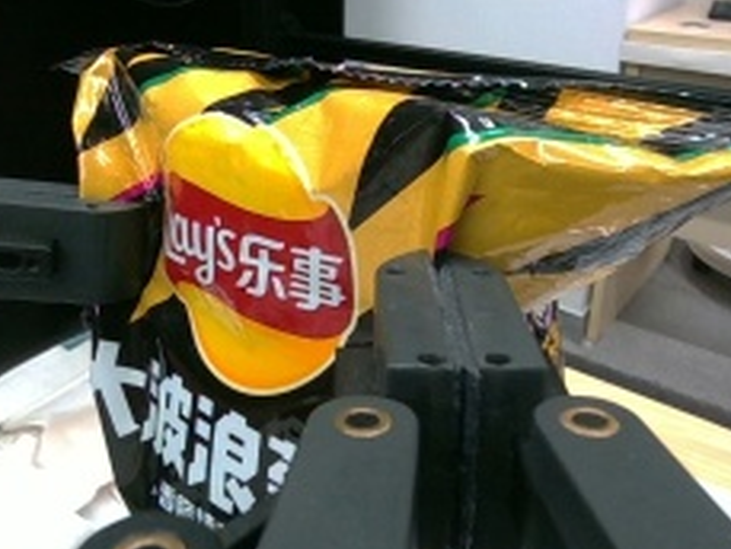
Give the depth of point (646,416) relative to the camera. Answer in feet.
1.8 ft.
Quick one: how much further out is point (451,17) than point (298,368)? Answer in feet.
4.5 ft.
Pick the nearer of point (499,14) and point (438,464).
Point (438,464).
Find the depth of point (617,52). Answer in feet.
4.4 ft.
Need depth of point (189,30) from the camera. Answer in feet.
4.9 ft.
